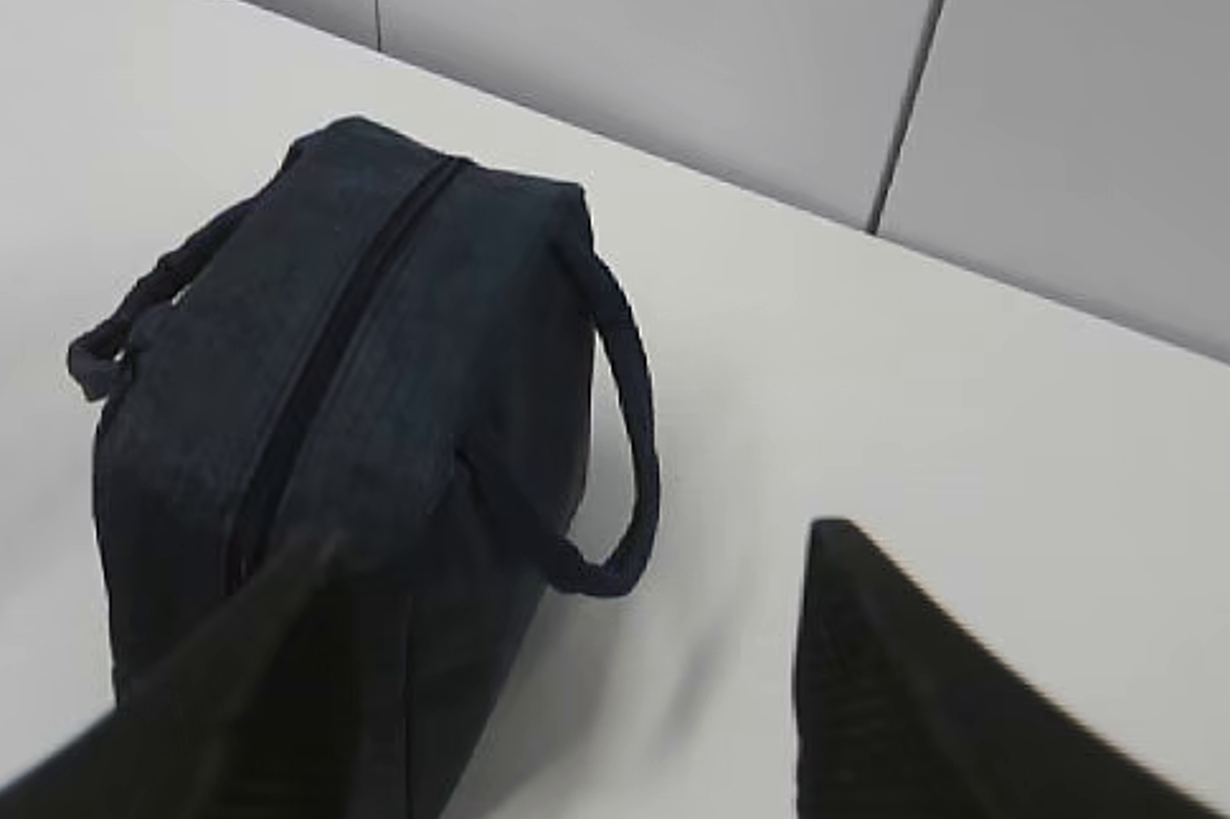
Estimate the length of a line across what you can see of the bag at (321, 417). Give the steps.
Physical span: about 19.7 cm
Edges: (151, 275), (536, 596)
Span in the image = sqrt((536 - 151)^2 + (596 - 275)^2) = 501 px
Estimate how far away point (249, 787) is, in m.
0.083
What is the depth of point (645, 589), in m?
0.561
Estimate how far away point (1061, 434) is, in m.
0.644
